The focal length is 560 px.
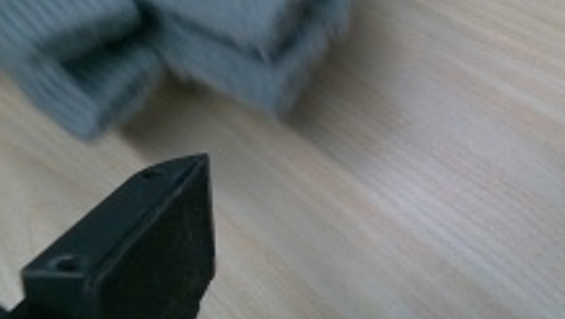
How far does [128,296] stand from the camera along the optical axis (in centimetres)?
7.3

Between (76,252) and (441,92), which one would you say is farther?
(441,92)

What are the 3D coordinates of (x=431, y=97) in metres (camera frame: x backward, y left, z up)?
(-0.165, -0.045, 0.019)

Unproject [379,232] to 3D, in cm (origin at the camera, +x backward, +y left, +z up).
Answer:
(-14.8, -2.6, -1.9)

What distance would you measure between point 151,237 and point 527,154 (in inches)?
4.33

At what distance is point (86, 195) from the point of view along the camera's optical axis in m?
0.177

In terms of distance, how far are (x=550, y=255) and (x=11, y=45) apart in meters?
0.136

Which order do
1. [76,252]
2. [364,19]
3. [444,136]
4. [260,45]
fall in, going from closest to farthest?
[76,252] < [260,45] < [444,136] < [364,19]

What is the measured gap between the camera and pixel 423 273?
0.456ft

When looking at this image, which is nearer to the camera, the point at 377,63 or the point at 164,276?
the point at 164,276

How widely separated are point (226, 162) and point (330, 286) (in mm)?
51

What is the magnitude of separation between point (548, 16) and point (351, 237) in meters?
0.097

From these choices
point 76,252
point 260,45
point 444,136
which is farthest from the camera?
point 444,136

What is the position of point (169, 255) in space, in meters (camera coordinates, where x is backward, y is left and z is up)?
(-0.084, 0.015, -0.014)

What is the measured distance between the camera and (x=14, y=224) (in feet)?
0.585

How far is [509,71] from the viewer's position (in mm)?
163

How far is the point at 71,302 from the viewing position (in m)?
0.067

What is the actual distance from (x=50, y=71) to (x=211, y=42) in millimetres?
37

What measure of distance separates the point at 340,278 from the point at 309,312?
0.011 m

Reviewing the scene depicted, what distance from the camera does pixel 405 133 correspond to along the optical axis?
16.1cm

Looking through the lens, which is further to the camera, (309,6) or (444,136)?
(444,136)

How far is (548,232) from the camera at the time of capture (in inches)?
5.33

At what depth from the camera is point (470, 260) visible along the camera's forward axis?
0.137 meters
